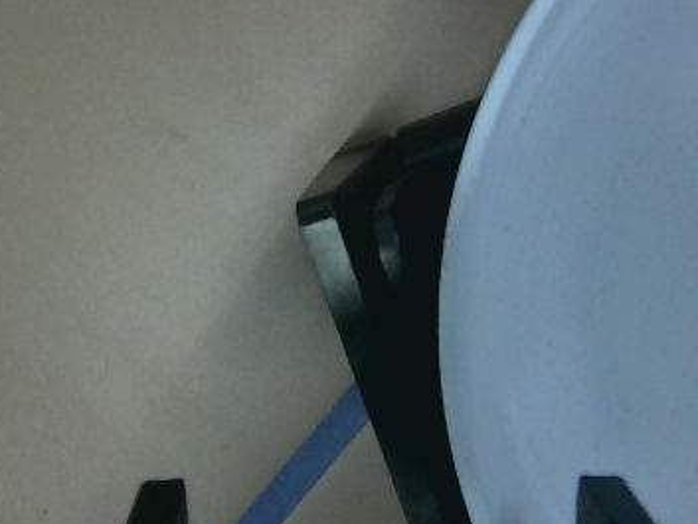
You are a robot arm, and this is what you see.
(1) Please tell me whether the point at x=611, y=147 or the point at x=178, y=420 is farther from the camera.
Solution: point at x=178, y=420
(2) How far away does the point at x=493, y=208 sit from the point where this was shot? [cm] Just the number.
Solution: 20.4
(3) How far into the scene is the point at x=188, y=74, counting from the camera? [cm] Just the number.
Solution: 23.4
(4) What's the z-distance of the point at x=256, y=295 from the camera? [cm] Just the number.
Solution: 24.8
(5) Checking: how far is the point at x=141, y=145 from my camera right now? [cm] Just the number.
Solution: 24.0
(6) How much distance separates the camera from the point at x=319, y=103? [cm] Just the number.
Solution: 23.4
